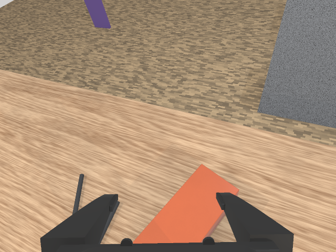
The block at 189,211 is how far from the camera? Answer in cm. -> 23.3 cm, roughly.
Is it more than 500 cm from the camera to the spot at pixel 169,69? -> no
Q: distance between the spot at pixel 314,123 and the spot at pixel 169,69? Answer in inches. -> I'd say 47.4 in.
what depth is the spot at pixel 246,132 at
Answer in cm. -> 32.4 cm, roughly.
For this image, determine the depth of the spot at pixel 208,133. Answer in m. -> I'd estimate 0.333 m.
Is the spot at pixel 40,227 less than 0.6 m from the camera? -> yes
